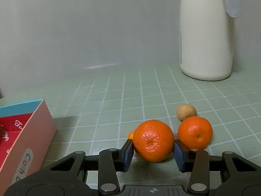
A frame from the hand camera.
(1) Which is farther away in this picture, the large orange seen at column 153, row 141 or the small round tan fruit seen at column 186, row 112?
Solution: The small round tan fruit.
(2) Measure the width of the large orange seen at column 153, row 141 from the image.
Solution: Roughly 39mm.
